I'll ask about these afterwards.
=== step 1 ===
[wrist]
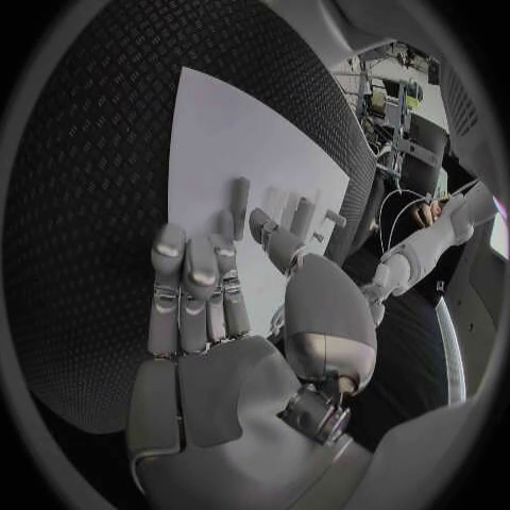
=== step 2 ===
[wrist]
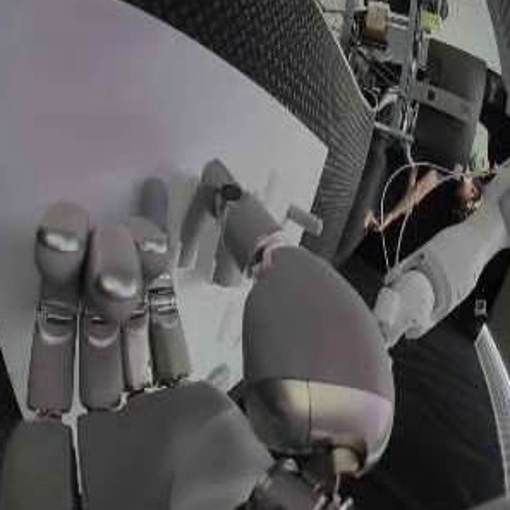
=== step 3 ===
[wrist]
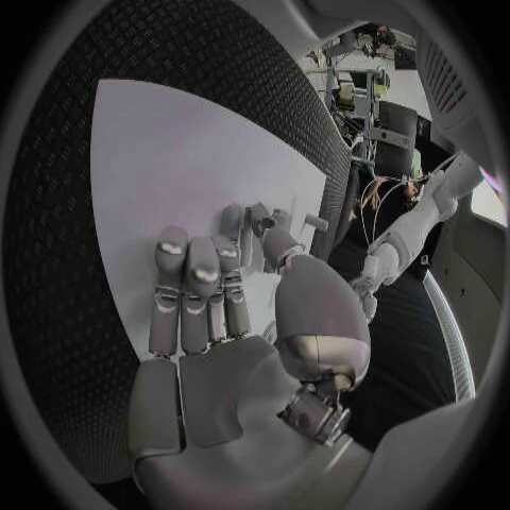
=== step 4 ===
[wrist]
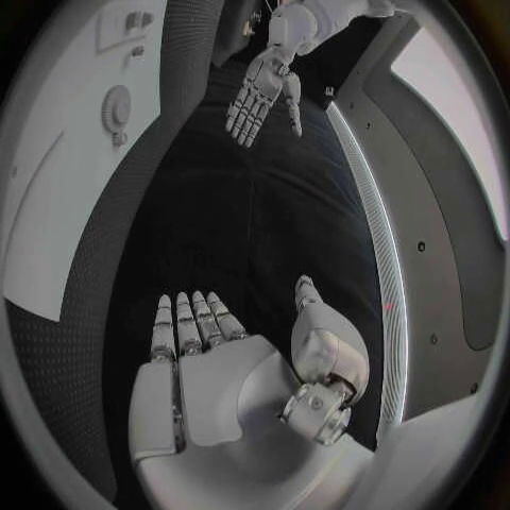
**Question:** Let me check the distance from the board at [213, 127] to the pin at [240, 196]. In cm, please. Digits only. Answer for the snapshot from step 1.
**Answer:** 5.6

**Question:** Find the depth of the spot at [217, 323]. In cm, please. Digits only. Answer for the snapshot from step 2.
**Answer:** 26.3

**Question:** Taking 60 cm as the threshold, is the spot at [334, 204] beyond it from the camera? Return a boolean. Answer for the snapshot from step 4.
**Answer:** true

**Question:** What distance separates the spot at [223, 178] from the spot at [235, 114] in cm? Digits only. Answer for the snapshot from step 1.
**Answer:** 4.9

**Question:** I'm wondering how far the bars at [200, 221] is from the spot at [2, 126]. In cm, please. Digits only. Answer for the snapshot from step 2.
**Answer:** 12.8

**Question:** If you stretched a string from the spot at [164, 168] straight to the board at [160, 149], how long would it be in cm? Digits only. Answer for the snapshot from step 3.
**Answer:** 1.1

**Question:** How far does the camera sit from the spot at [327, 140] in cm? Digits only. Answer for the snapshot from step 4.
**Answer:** 138.6

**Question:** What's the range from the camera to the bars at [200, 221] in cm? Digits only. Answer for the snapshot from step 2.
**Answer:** 15.8

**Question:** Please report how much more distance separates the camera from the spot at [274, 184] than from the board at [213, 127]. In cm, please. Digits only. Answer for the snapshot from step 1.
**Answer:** 6.6

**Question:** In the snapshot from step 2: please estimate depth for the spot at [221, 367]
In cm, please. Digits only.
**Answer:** 32.3

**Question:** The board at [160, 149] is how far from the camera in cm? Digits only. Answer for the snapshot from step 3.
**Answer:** 7.3

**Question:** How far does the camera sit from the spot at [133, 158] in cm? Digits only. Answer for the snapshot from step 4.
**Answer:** 20.7

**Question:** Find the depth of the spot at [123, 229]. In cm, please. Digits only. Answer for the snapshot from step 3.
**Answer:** 7.1

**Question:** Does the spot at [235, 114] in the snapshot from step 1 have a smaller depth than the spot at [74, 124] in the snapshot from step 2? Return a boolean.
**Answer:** false

